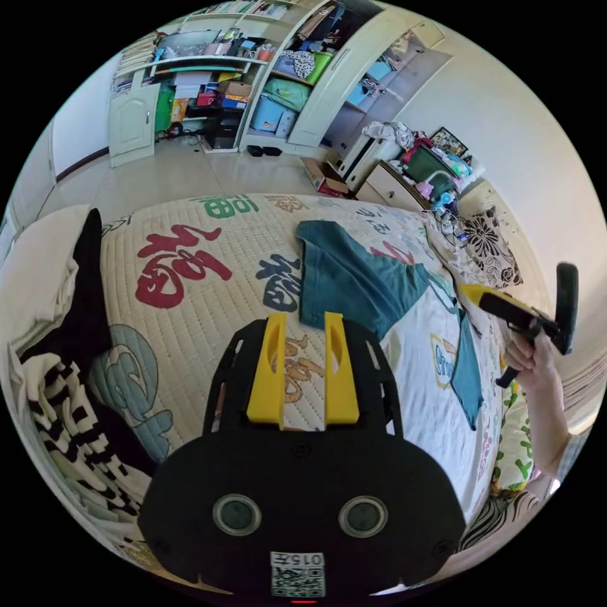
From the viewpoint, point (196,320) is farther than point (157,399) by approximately 4 cm.
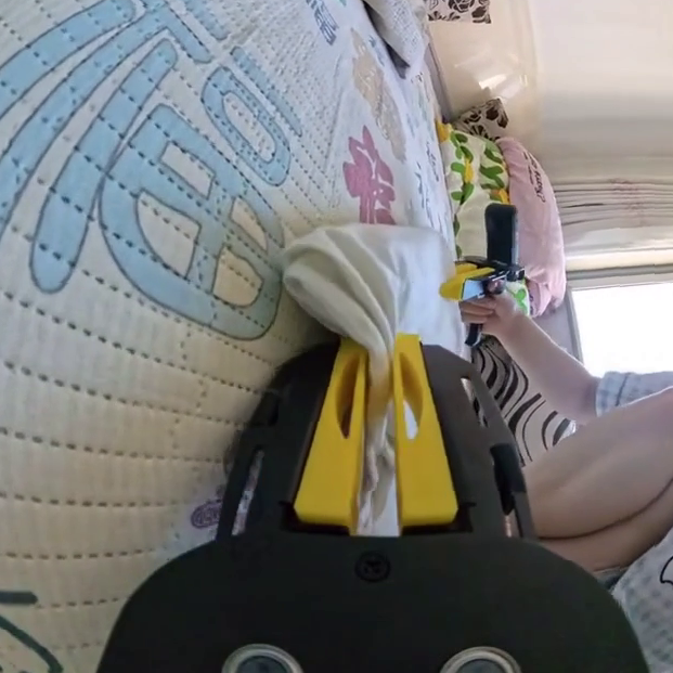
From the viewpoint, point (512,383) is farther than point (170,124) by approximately 84 cm.
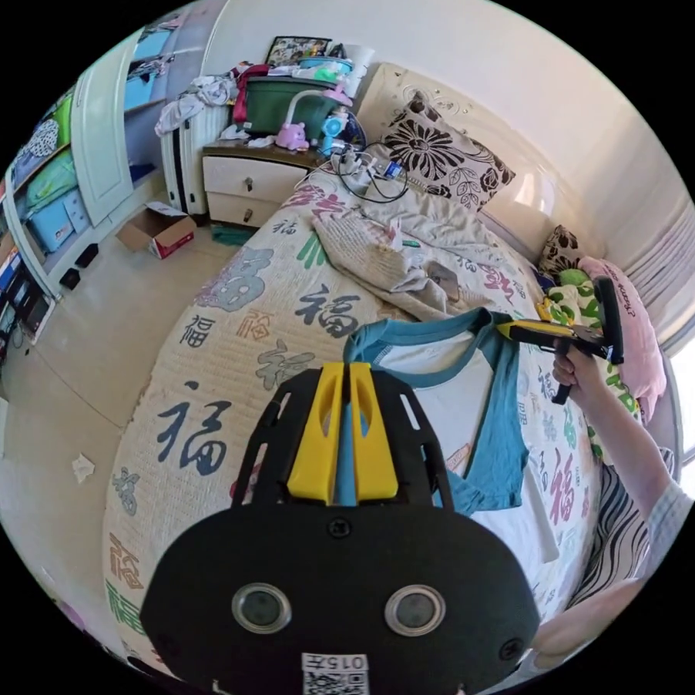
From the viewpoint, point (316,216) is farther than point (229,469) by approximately 23 cm.
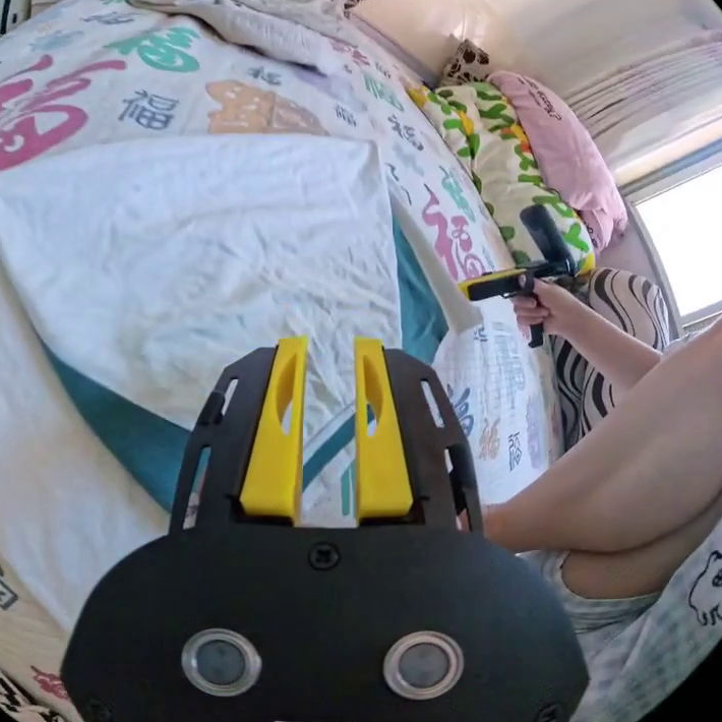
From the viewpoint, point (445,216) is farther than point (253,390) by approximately 37 cm.
